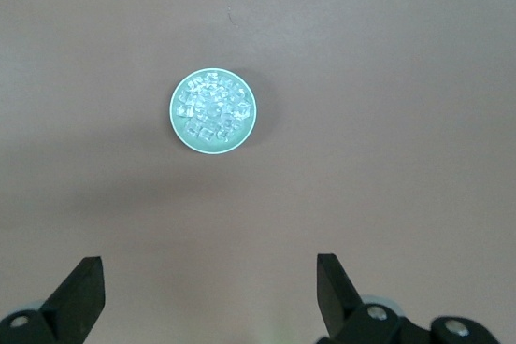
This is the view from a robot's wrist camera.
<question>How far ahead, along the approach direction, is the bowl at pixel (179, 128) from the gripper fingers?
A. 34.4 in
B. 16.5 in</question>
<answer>B.</answer>
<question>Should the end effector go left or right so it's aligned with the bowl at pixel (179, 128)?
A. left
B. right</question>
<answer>A.</answer>
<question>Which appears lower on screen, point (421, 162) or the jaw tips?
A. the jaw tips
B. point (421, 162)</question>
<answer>A.</answer>
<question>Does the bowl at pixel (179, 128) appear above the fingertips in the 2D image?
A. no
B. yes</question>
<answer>B.</answer>
